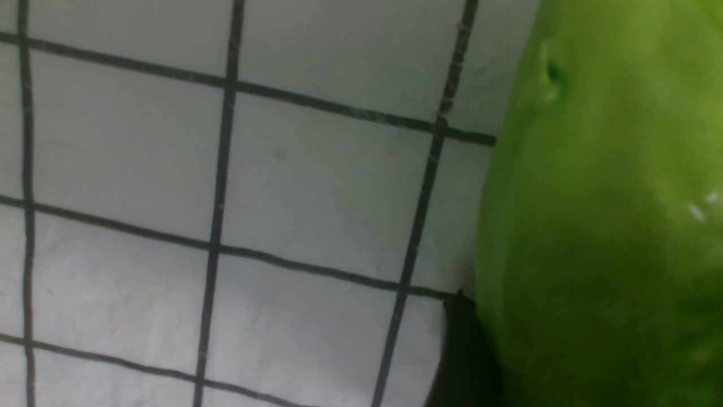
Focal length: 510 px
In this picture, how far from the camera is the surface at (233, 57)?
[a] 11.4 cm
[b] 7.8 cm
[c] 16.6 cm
a

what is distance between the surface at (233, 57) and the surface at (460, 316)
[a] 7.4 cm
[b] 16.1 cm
a

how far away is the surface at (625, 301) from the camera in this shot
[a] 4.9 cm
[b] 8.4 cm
b

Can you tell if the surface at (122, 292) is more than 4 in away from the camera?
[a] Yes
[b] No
a

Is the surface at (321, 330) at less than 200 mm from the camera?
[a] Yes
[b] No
a

